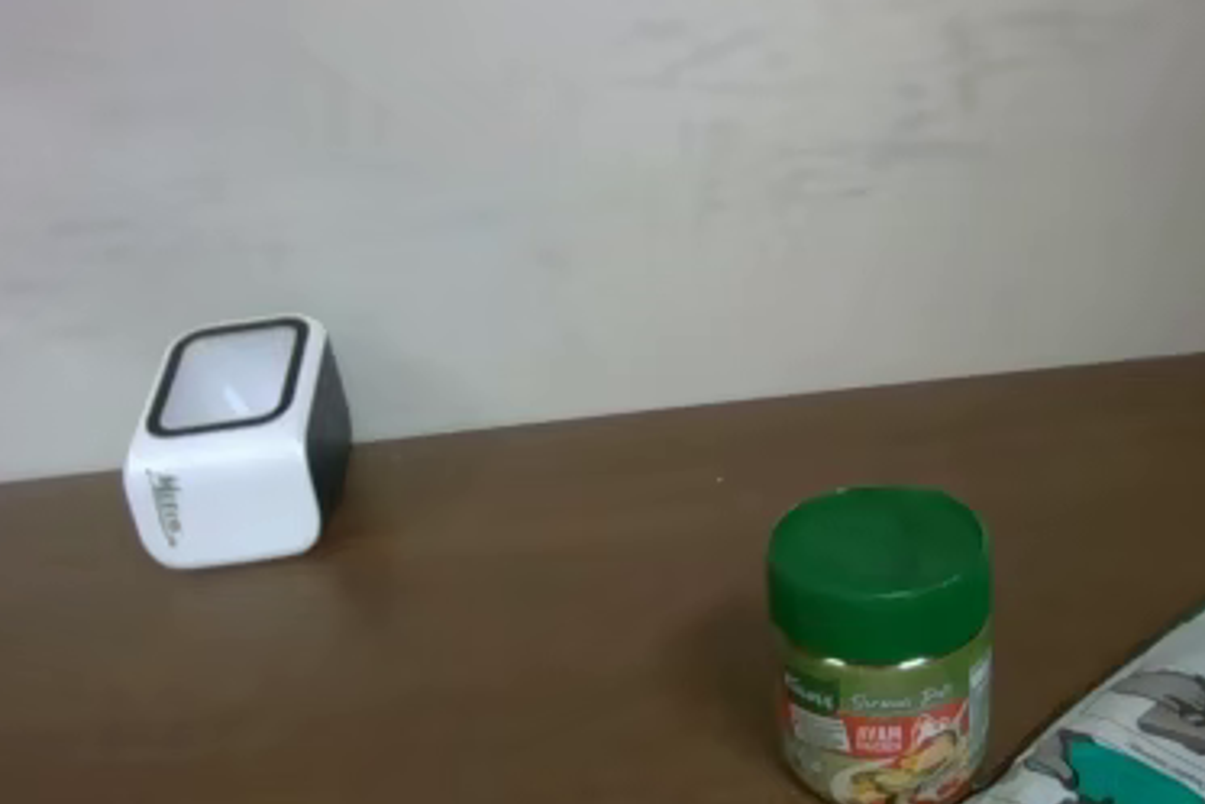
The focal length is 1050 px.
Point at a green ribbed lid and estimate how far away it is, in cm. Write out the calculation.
Pixel: (880, 550)
Opposite edges: (770, 576), (990, 576)
Size in the image = 990 − 770 = 220 px
Actual size ≈ 6.1 cm
Distance = focal length × actual size / size in the image = 1050 × 6.1 / 220 = 29.1 cm
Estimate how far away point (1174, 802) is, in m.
0.30
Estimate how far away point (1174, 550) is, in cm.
43.6
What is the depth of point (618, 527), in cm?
50.8
